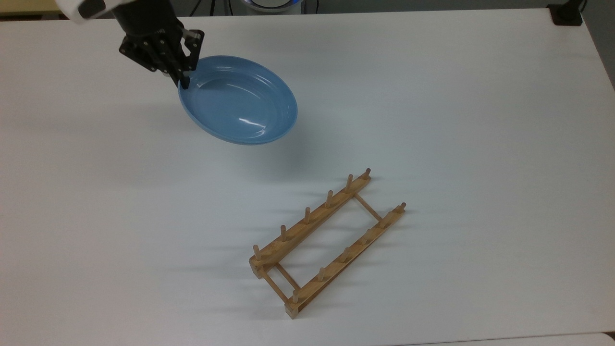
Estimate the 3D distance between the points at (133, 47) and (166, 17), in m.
0.095
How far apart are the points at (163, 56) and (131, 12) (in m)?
0.107
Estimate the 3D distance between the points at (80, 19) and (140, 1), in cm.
7.7
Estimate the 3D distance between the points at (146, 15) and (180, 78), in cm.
13.6
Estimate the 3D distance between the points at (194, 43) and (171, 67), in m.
0.078
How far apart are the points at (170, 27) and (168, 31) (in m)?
0.008
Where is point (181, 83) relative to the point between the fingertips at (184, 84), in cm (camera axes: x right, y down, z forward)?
0.0, 0.2, -1.9
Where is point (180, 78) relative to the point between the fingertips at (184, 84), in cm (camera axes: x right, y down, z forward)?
0.1, -0.4, -2.7
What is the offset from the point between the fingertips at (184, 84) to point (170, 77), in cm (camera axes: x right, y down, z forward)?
-1.6, -0.7, -2.2
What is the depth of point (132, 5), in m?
0.542
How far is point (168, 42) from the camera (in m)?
0.607
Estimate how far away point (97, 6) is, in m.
0.506
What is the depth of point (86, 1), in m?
0.494
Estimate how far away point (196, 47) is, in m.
0.612
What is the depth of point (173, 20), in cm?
58.3
